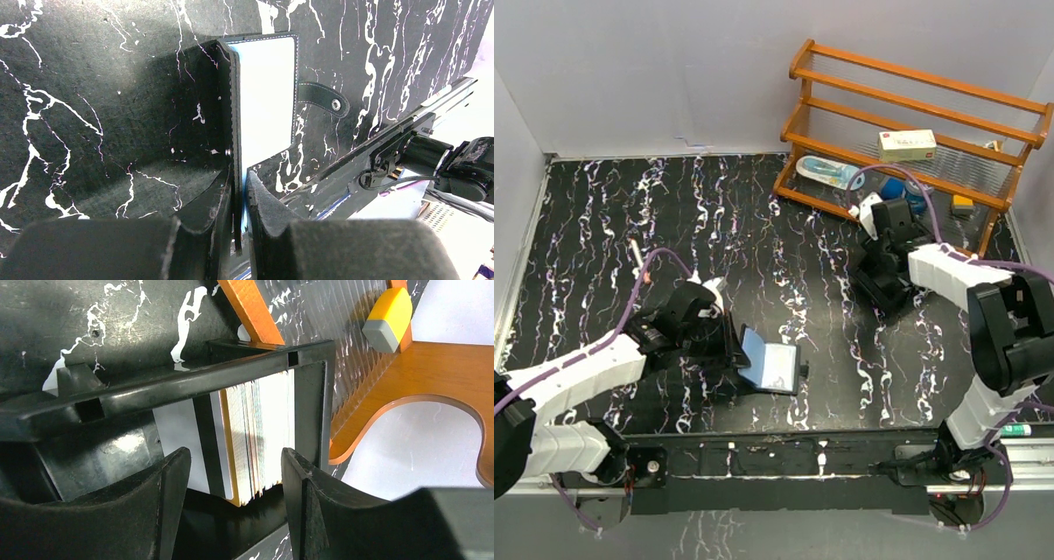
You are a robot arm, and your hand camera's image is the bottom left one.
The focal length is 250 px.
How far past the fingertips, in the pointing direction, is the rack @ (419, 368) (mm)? About 143 millimeters.
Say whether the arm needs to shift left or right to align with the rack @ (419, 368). From what I can see, right.
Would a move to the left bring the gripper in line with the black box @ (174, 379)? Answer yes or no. yes
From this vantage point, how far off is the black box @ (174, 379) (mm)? Estimated at 96 millimeters.
